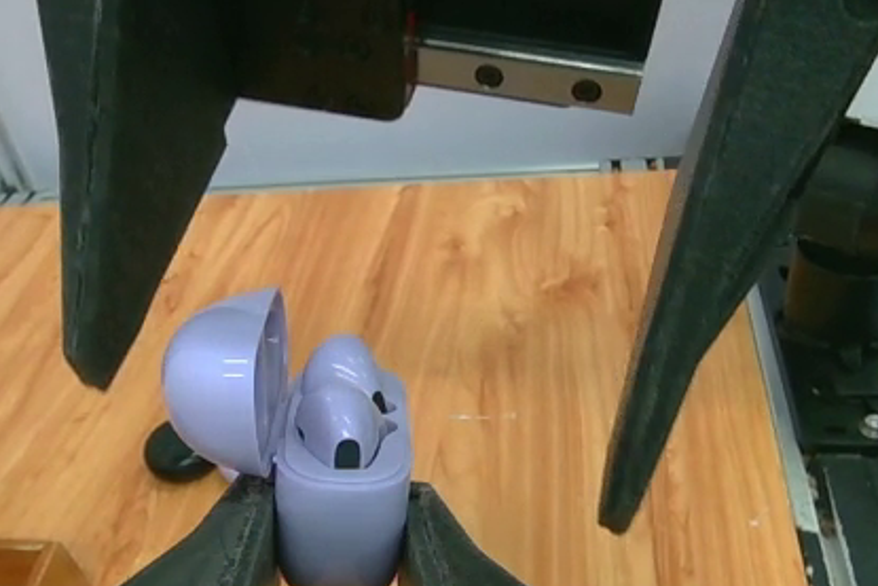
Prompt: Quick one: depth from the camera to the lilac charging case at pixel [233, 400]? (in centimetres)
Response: Roughly 11.7cm.

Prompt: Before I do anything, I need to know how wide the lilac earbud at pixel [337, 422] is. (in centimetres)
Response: Best guess: 1.4cm.

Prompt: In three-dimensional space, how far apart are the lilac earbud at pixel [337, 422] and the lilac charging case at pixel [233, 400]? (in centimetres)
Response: Close to 1.6cm.

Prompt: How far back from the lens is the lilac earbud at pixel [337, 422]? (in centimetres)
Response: Close to 12.1cm.

